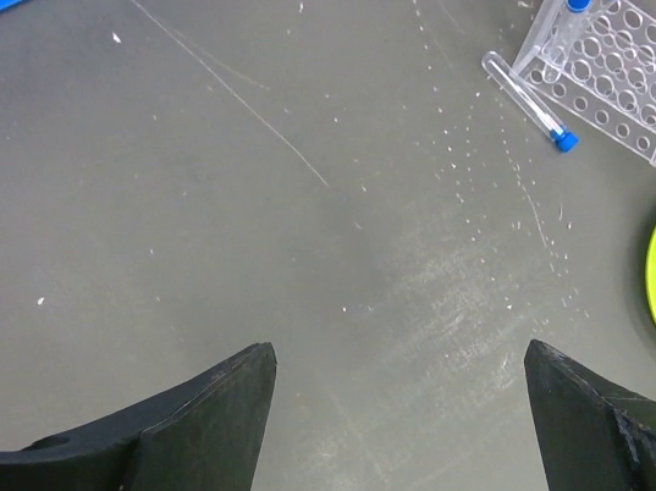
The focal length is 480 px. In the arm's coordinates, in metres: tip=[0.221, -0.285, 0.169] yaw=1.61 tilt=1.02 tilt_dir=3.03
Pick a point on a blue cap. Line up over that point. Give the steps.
Blue cap: at (566, 141)
Going straight down, the gripper lands at: (343, 356)
Offset right in the image ~ 0.151 m
Offset up in the image ~ 0.148 m
Image right, in the arm's axes = (cos(yaw), sin(yaw)) = (cos(1.61), sin(1.61)) = (-0.039, 0.999)
Image up, in the arm's axes = (-sin(yaw), cos(yaw)) = (-0.999, -0.039)
Move = offset right * image right + offset up * image up = 0.151 * (-0.039, 0.999) + 0.148 * (-0.999, -0.039) = (-0.154, 0.145) m
New position = tip + move = (0.221, -0.285) + (-0.154, 0.145) = (0.067, -0.140) m
Length of the move = sqrt((-0.154)**2 + 0.145**2) = 0.212 m
Lined up already (within 0.02 m)? 0.212 >= 0.02, so no
